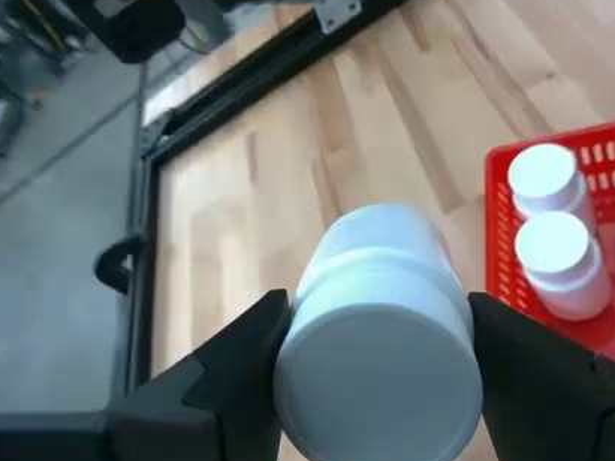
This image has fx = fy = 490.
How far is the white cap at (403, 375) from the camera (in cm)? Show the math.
Actual span ≈ 3.3 cm
Opposite edges: (276, 375), (479, 375)
Apparent span = 479 - 276 = 203 px
Distance = focal length * actual span / apparent span = 490 * 3.3 / 203 = 8.0 cm
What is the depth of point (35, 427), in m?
0.034
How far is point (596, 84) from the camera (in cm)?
35.8
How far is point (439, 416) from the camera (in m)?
0.080
